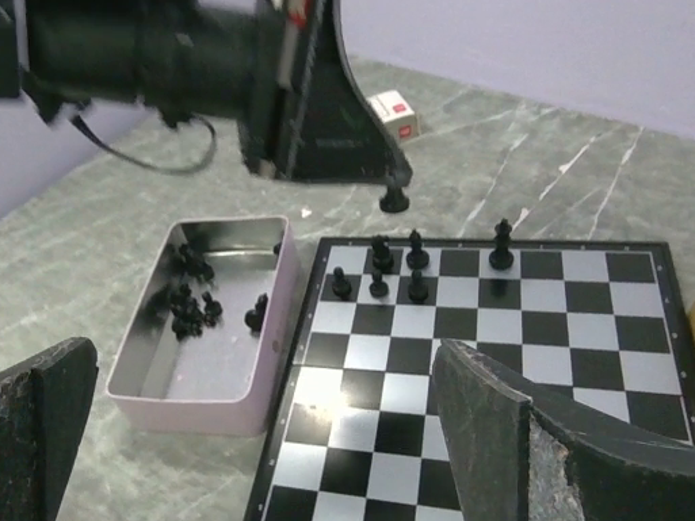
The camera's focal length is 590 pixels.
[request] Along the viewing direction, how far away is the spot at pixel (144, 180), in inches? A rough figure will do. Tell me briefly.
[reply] Seen from the camera, the spot at pixel (144, 180) lies at a depth of 27 in.
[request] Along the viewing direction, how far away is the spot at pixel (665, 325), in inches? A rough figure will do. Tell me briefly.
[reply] Seen from the camera, the spot at pixel (665, 325) lies at a depth of 17 in.
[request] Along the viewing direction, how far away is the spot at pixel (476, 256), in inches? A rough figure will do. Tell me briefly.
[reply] Seen from the camera, the spot at pixel (476, 256) lies at a depth of 20 in.
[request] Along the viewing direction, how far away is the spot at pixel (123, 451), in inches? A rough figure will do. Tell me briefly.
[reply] Seen from the camera, the spot at pixel (123, 451) lies at a depth of 17 in.
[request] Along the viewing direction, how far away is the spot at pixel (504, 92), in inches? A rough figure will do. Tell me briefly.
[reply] Seen from the camera, the spot at pixel (504, 92) lies at a depth of 27 in.
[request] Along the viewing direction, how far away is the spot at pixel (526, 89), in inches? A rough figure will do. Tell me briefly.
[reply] Seen from the camera, the spot at pixel (526, 89) lies at a depth of 27 in.
